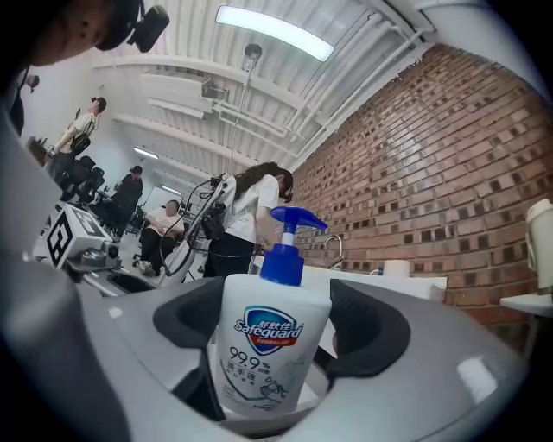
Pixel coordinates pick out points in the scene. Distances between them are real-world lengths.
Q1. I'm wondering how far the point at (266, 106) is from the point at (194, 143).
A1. Roughly 196 cm.

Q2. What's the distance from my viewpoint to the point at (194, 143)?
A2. Roughly 252 cm.

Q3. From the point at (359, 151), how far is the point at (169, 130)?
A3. Roughly 381 cm.

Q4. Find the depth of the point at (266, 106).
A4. Roughly 168 cm.

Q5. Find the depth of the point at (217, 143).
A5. Roughly 268 cm.

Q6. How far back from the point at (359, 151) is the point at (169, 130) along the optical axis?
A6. Roughly 130 cm.

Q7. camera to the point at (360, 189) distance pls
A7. Roughly 79 cm.

